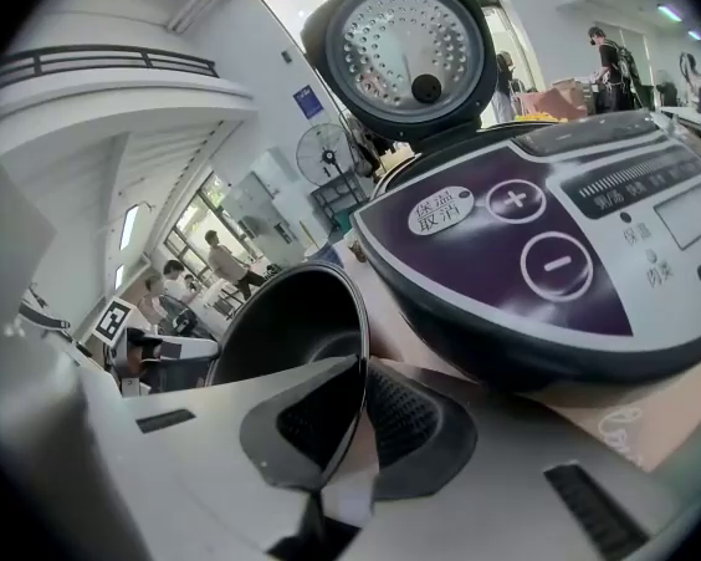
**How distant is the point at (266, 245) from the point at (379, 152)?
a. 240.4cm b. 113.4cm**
a

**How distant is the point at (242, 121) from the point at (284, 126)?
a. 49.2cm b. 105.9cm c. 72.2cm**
c

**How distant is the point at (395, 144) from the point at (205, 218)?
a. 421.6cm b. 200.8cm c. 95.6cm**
a

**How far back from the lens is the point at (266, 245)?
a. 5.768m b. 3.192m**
b

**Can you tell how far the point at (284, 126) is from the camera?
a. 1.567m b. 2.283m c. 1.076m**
b

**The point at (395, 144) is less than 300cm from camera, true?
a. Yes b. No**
a

